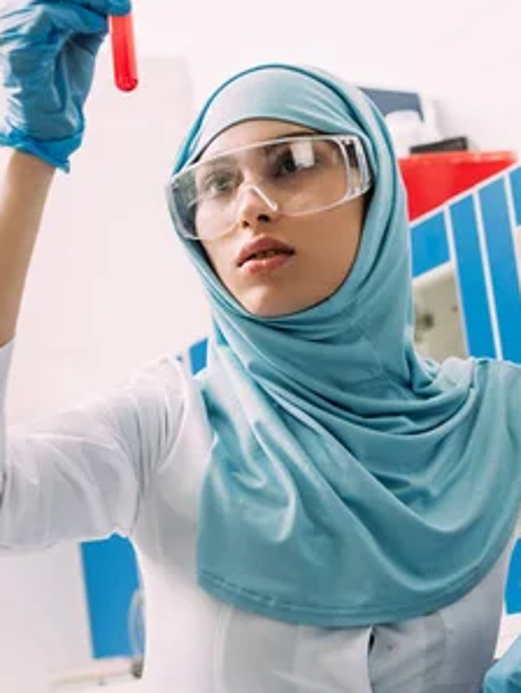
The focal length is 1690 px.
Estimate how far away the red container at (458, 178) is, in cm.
275.6
